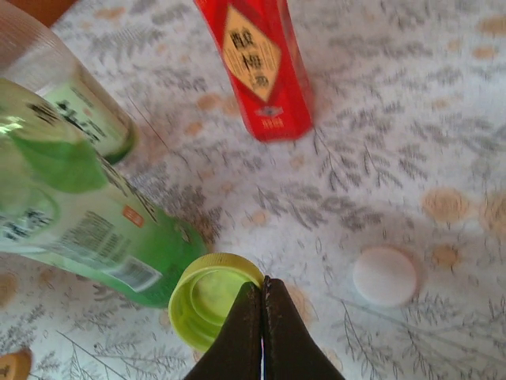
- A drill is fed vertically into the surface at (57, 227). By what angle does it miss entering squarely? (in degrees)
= 83
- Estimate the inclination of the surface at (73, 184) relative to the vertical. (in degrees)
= 2
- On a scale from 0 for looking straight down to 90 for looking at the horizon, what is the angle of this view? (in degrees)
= 35
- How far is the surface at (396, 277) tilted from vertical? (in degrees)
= 90
